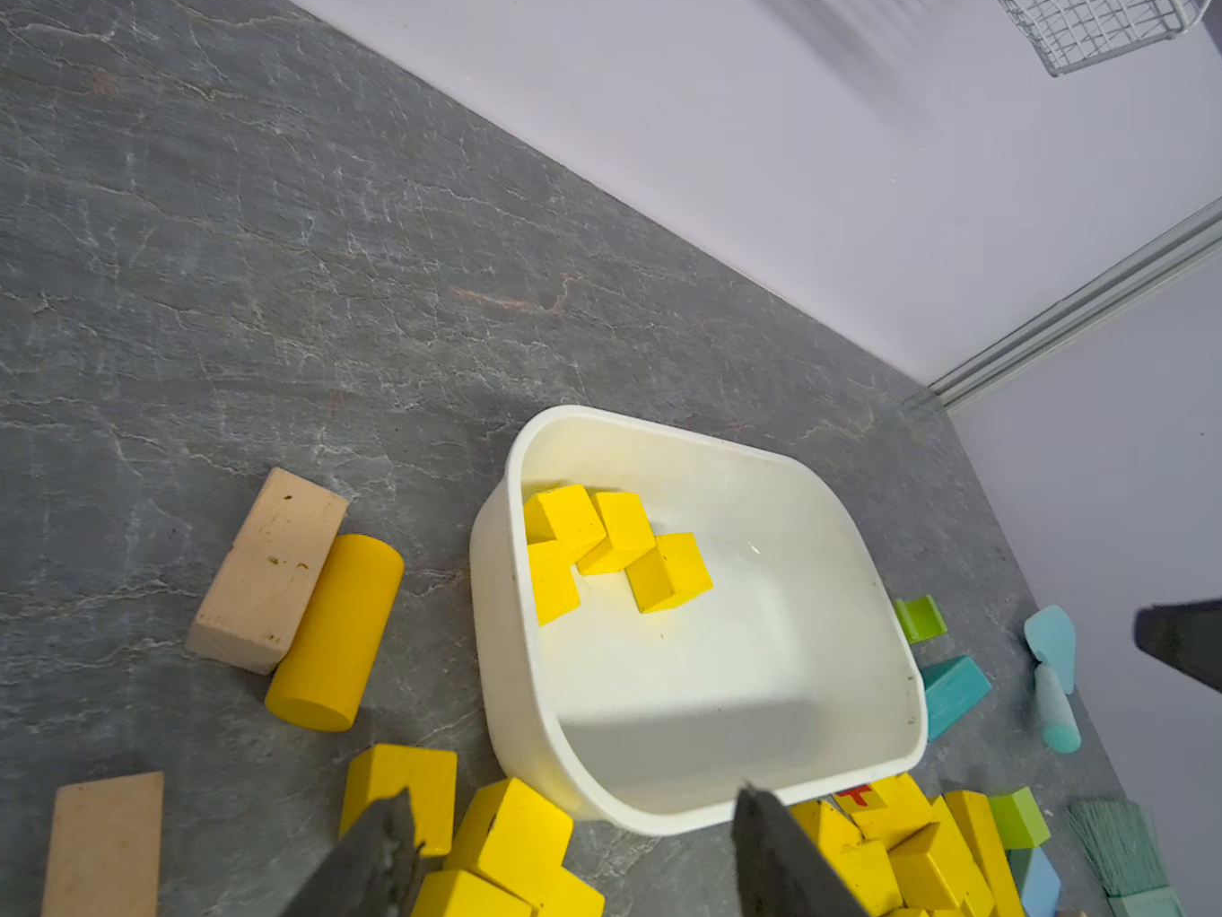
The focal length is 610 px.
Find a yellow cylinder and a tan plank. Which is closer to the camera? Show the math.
Yellow cylinder: pixel (322, 669), depth ~ 20.1 cm
Tan plank: pixel (100, 871), depth ~ 16.0 cm
Comparison: 16.0 < 20.1
Closer to the camera: tan plank
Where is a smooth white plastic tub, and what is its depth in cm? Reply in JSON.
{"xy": [764, 685], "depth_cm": 35.5}
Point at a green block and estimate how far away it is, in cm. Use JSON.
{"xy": [1022, 826], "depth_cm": 39.4}
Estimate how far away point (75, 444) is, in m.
0.215
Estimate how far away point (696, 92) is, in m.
0.507
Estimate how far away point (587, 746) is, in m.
0.273
